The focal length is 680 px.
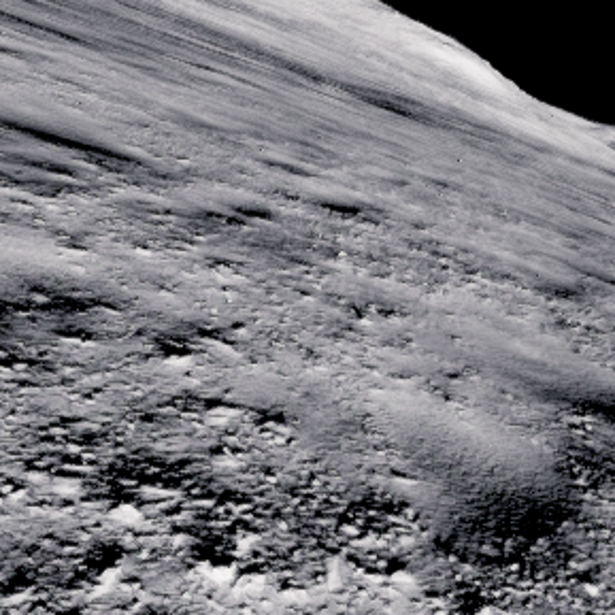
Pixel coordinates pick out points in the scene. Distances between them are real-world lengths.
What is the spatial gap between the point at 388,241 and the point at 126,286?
9.35 feet

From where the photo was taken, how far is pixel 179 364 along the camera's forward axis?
275 centimetres

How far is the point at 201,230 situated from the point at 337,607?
2.76 m

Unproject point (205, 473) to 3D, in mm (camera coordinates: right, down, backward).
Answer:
(-300, 498, -2225)

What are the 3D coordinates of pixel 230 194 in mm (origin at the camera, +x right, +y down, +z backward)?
(-561, -879, -5223)

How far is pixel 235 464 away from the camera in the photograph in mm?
2307

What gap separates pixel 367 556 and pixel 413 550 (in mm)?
182

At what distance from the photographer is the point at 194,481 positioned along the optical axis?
2174mm

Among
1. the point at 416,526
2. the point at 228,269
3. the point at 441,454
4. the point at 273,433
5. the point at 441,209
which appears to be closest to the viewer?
the point at 416,526

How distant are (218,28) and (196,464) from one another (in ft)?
90.5

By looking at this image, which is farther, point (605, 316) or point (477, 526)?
point (605, 316)

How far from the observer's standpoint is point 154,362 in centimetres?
270

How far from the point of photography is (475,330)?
14.1 feet

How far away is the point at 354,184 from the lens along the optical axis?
7365mm

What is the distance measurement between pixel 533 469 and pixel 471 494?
1.59 feet

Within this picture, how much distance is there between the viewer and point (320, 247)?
477cm

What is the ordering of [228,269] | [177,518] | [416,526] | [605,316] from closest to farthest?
[177,518] → [416,526] → [228,269] → [605,316]

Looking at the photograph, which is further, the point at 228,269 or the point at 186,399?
the point at 228,269

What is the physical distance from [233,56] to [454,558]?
16980 mm

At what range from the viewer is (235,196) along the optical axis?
521 cm

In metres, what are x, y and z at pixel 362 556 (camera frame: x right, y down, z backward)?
(0.18, 0.73, -2.11)

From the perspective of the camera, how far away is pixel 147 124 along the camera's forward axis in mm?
6434

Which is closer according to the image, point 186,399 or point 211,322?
point 186,399
